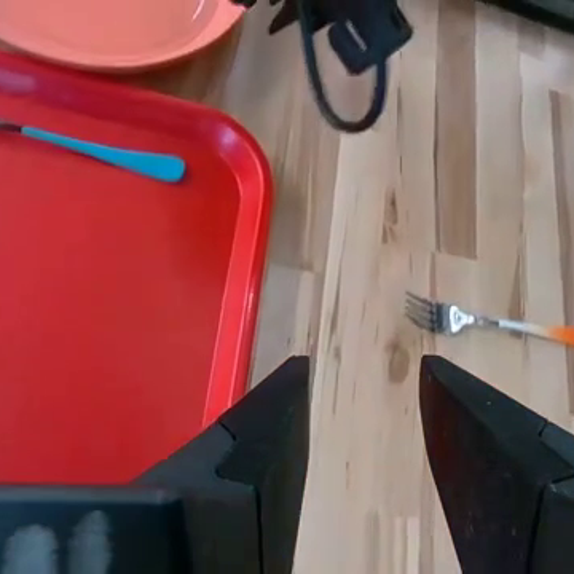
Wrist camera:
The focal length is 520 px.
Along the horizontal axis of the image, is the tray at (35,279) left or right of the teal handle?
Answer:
Left.
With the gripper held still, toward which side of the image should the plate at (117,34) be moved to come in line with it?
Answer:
Right.
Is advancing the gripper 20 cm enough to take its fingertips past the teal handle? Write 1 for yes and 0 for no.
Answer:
0
